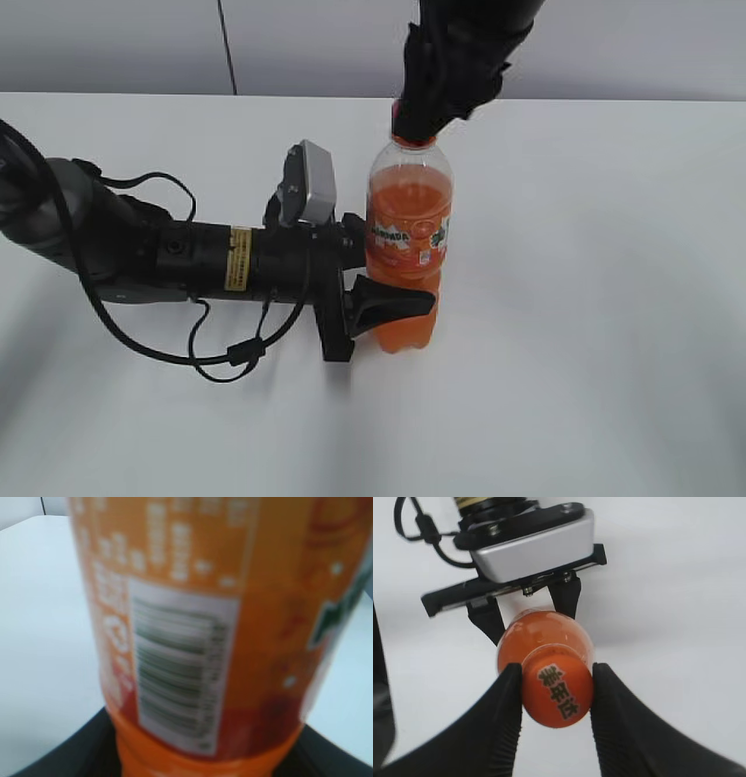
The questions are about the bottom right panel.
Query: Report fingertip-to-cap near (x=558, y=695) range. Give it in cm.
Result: I estimate 1.3 centimetres.
